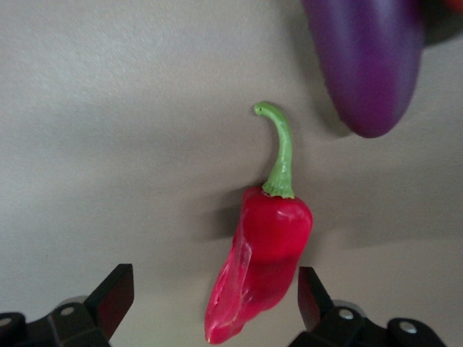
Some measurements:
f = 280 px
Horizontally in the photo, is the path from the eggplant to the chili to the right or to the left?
left

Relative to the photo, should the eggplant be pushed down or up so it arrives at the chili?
down

